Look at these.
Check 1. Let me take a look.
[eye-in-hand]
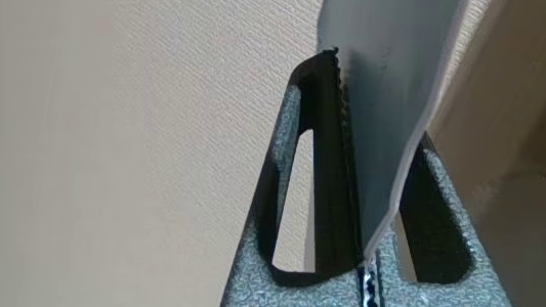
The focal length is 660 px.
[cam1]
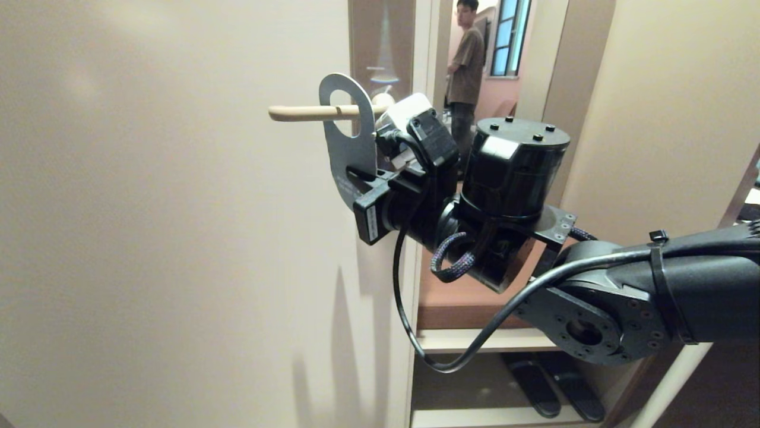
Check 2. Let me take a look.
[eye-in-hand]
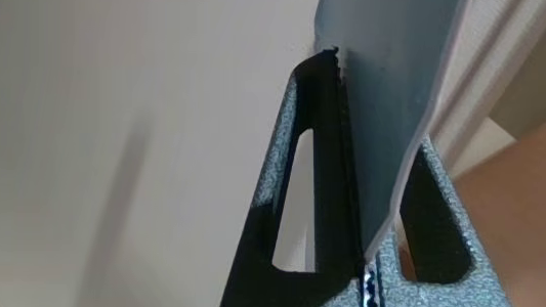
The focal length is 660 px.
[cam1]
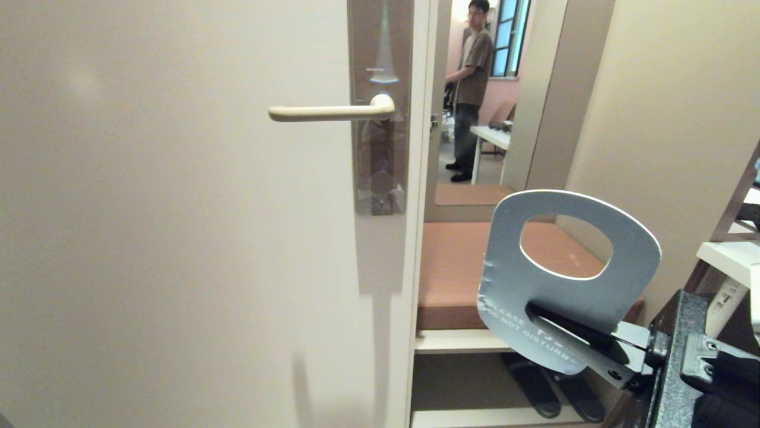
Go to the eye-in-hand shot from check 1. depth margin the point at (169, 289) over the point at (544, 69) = 13.3 cm
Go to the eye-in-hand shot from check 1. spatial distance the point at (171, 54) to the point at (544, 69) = 13.0 cm
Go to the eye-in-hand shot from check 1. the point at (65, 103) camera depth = 28.2 cm
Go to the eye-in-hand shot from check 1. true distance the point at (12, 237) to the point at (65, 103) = 10.7 cm
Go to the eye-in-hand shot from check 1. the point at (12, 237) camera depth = 35.2 cm
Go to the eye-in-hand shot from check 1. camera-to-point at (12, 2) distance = 28.4 cm
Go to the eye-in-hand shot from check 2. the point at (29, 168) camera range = 75.9 cm
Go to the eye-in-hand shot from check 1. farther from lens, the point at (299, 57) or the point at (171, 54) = the point at (171, 54)
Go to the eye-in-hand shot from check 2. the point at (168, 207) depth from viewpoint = 59.1 cm
